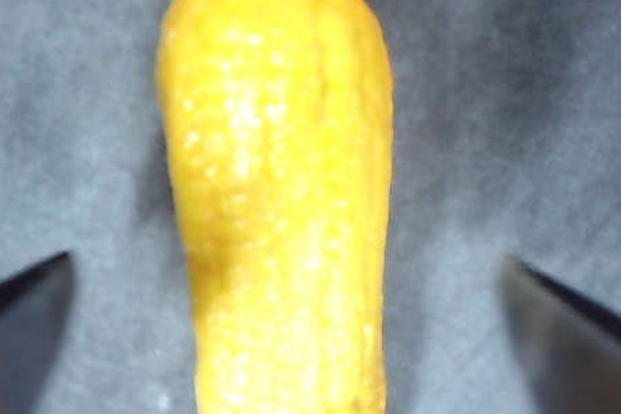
- State the lateral offset of the corn cob seen at (281, 220) with respect to the gripper tips. Answer in cm.
- left: 0.3 centimeters
- How far is the corn cob seen at (281, 220) from the tool's pointing line, up or down, in the wrist camera image in cm?
- up: 2.3 centimeters
